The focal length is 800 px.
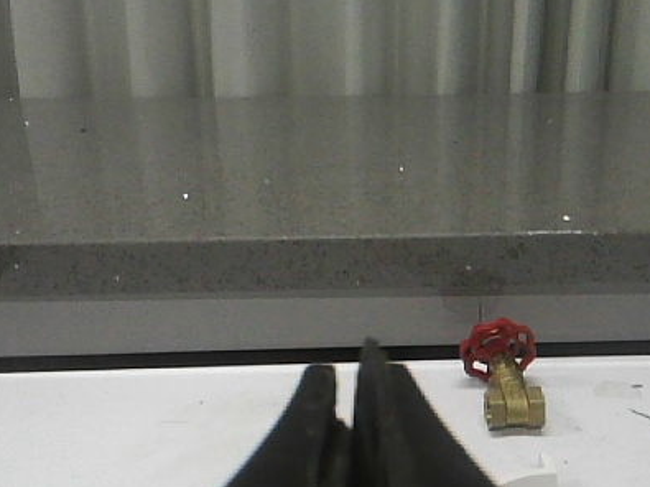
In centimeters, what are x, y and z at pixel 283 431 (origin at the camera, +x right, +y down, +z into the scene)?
(-0.5, 2.4, 10.2)

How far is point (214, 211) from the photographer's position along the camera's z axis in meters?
0.62

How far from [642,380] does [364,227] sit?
0.22 meters

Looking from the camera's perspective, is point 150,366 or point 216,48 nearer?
point 150,366

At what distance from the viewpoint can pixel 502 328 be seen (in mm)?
527

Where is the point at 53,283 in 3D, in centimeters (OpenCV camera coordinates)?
(-18.9, 2.8, 57.4)

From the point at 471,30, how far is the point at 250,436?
0.80 metres

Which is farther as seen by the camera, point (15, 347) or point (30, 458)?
point (15, 347)

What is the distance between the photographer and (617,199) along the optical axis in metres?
0.62

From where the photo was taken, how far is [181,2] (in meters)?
1.14

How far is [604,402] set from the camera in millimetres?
520

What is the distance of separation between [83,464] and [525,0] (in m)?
0.89

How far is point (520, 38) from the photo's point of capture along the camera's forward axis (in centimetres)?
112.5

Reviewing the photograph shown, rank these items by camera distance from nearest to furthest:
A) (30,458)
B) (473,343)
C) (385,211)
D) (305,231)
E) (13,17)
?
(30,458) < (473,343) < (305,231) < (385,211) < (13,17)

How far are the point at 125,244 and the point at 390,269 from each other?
7.23 inches

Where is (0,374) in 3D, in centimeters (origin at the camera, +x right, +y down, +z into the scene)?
(-22.7, 9.2, 58.3)

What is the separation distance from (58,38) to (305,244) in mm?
706

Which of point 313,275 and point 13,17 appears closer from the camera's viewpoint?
point 313,275

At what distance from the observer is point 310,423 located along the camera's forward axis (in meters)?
0.10

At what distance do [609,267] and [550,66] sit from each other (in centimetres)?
67.9

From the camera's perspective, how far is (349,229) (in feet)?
1.87

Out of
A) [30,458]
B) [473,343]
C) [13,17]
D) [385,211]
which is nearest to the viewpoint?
[30,458]

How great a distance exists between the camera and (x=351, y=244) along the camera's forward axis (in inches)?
22.02
